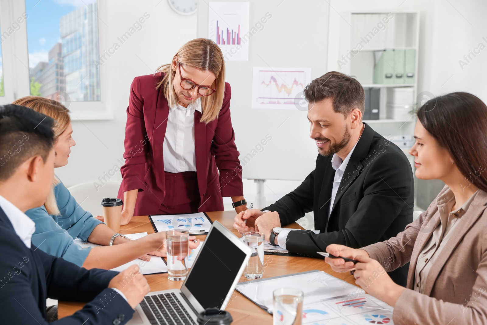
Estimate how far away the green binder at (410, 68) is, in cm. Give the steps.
Edges: (410, 49), (409, 84)
Physical size ≈ 35.5 cm
Apparent size = sqrt((410 - 409)^2 + (84 - 49)^2) = 35 px
Focal length ≈ 410 px
Distance from the camera = focal length * physical size / apparent size = 410 * 35.5 / 35 = 415.9 cm
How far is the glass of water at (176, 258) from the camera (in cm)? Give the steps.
Edges: (177, 229), (177, 280)
Physical size ≈ 16.1 cm
Apparent size = 280 - 229 = 51 px
Distance from the camera = focal length * physical size / apparent size = 410 * 16.1 / 51 = 129.4 cm
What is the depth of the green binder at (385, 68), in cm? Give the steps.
Edges: (385, 50), (384, 84)
Physical size ≈ 34.8 cm
Apparent size = sqrt((385 - 384)^2 + (84 - 50)^2) = 34 px
Distance from the camera = focal length * physical size / apparent size = 410 * 34.8 / 34 = 419.6 cm
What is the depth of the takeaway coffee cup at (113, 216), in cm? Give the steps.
Edges: (118, 198), (114, 231)
Physical size ≈ 14.0 cm
Apparent size = sqrt((118 - 114)^2 + (231 - 198)^2) = 33 px
Distance from the camera = focal length * physical size / apparent size = 410 * 14.0 / 33 = 173.9 cm
